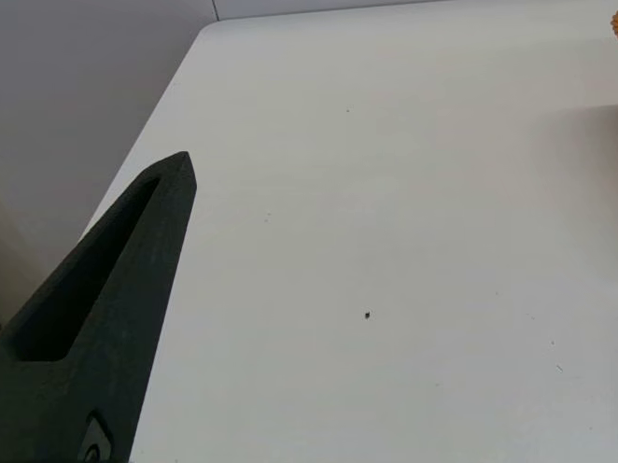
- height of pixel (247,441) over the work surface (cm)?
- Approx. 0.0 centimeters
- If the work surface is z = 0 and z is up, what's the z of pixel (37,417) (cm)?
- Approx. 23.6 centimeters
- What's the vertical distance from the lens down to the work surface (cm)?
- Approx. 29.4 centimeters
